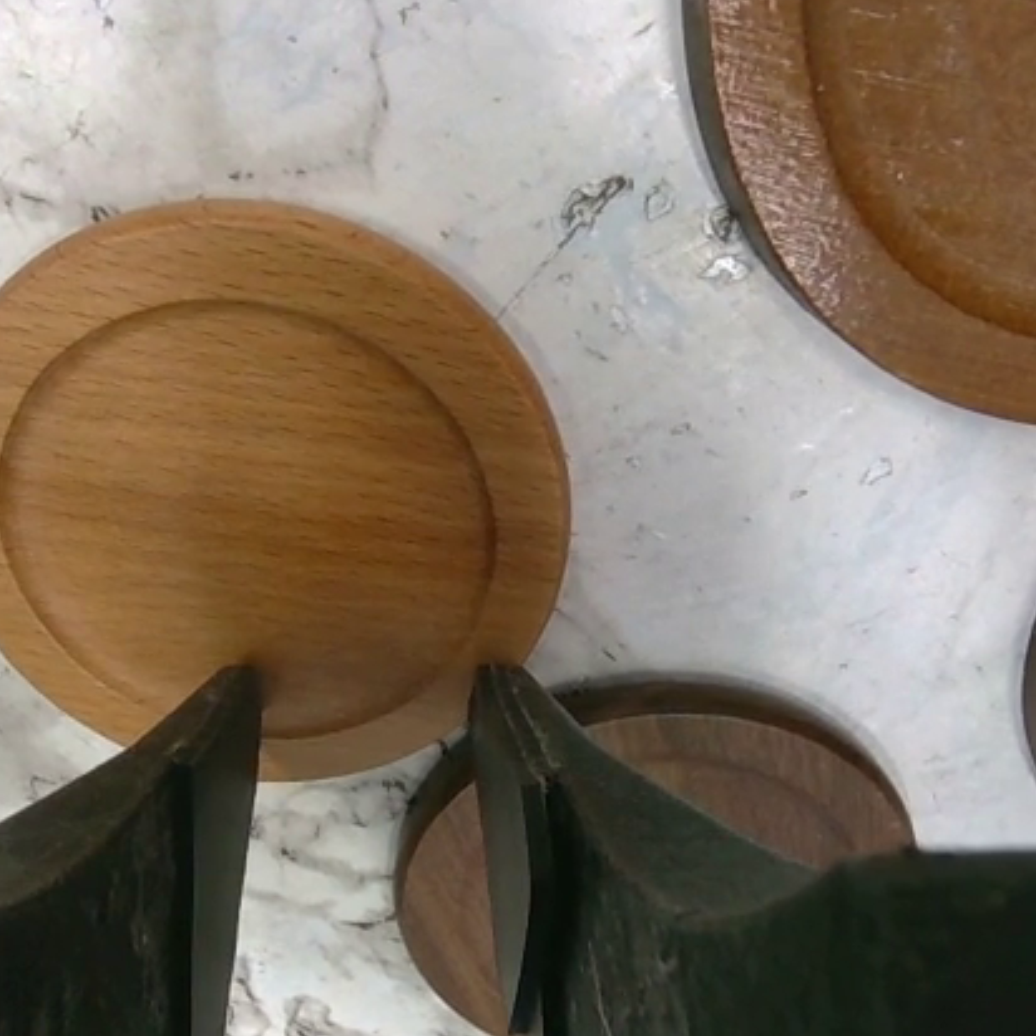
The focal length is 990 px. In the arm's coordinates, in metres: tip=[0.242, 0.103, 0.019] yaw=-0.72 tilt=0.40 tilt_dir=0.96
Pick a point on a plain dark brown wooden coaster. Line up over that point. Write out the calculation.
Plain dark brown wooden coaster: pixel (740, 755)
Spot straight below the gripper: (367, 673)
Offset right in the picture ≈ 0.058 m
Offset up in the picture ≈ -0.014 m
Picture right, in the arm's axes = (cos(yaw), sin(yaw)) = (cos(-0.72), sin(-0.72)) = (0.752, -0.659)
Picture up, in the arm's axes = (-sin(yaw), cos(yaw)) = (0.659, 0.752)
Move = offset right * picture right + offset up * picture up = 0.058 * (0.752, -0.659) + (-0.014) * (0.659, 0.752) = (0.034, -0.049) m
New position = tip + move = (0.242, 0.103) + (0.034, -0.049) = (0.276, 0.054) m
Length of the move = sqrt(0.034^2 + (-0.049)^2) = 0.060 m
Lined up before the move (within 0.02 m)? 0.060 >= 0.02, so no
